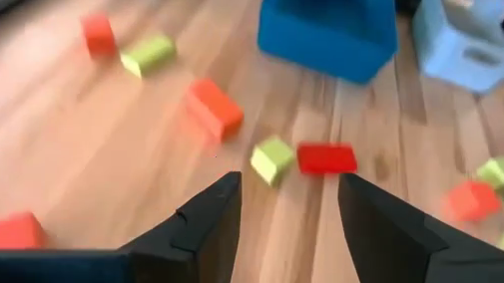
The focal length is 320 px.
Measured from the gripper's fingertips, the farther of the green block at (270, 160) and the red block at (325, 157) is the red block.
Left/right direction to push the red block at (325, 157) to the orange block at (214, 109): left.
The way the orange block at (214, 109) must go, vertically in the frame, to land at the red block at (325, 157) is down.
